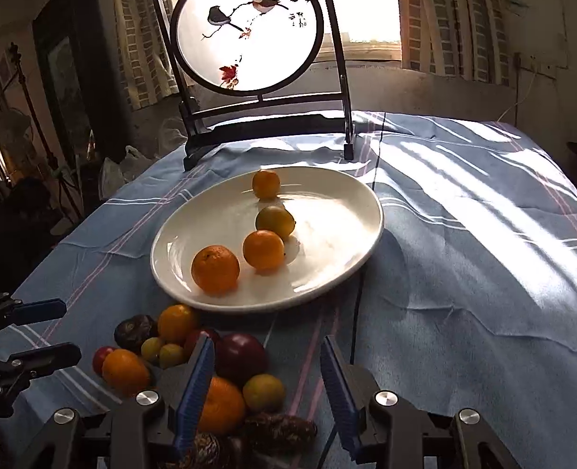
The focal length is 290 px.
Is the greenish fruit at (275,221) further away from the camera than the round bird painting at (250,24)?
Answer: no
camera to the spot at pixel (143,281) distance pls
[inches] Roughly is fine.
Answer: 12 in
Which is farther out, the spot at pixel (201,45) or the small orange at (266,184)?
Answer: the spot at pixel (201,45)
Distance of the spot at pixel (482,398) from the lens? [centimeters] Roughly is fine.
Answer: 14 cm
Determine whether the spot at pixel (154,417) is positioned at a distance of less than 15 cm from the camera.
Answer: yes
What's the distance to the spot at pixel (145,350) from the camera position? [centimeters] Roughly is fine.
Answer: 21 cm
